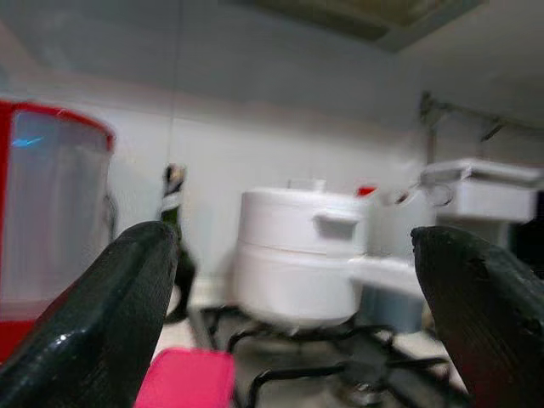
How far from the camera would you say the pink lid at pixel column 183, row 377 is?
Answer:
It's about 9.5 inches away.
Estimate depth: point column 310, row 240.
Answer:
Looks like 16.6 inches.
I want to know how far point column 279, row 374 is from the camera.
Answer:
It's about 12.1 inches away.
How far off is point column 416, row 217 from whoever took this picture?
Answer:
It's 22.2 inches away.
